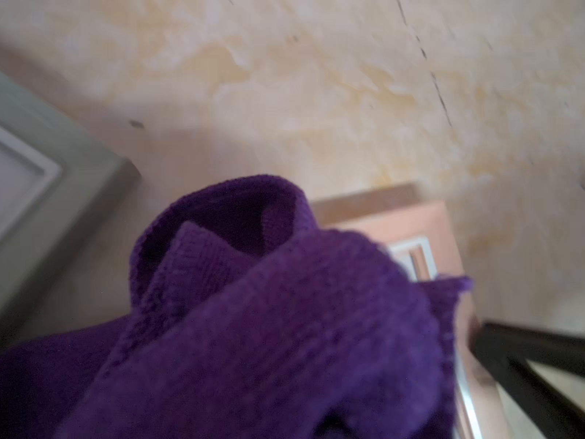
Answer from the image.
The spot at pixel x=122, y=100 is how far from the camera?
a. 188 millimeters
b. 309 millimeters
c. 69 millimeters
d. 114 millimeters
d.
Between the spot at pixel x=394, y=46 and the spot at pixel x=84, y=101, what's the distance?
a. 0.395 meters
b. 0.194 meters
b.
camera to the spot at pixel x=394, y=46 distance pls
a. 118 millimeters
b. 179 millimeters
b.
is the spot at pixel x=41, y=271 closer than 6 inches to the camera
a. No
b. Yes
b.
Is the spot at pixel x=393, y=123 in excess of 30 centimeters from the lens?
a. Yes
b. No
b.
